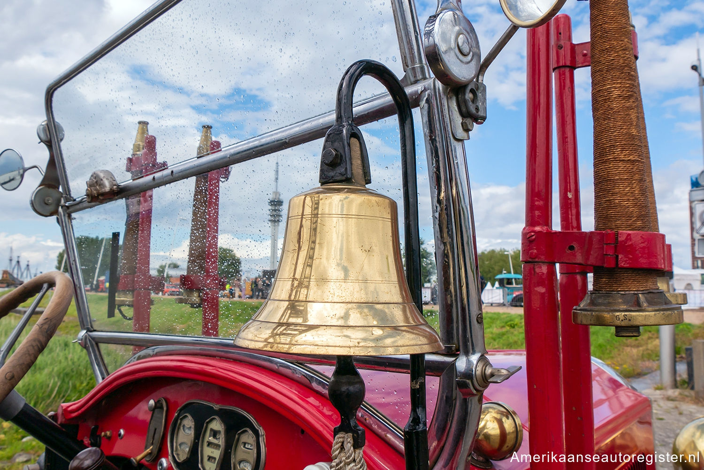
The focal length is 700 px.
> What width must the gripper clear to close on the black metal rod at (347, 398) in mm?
41 millimetres
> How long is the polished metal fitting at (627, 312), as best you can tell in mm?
134 millimetres
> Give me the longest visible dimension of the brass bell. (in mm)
257 millimetres
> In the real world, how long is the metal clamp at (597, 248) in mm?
198 millimetres
